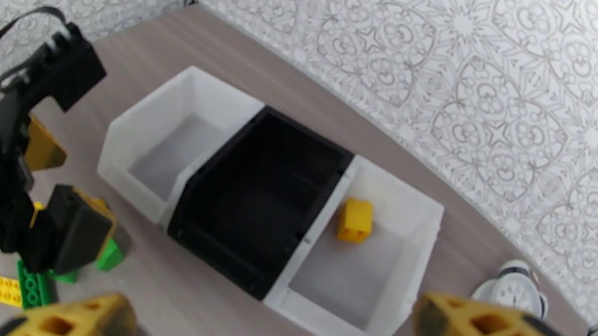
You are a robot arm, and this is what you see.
Could you work out the 3D offset from the gripper's fingertips to the white alarm clock? Three numbers please, in cm, along the camera axes: x right, y up, z forward. (30.0, -12.1, 21.8)
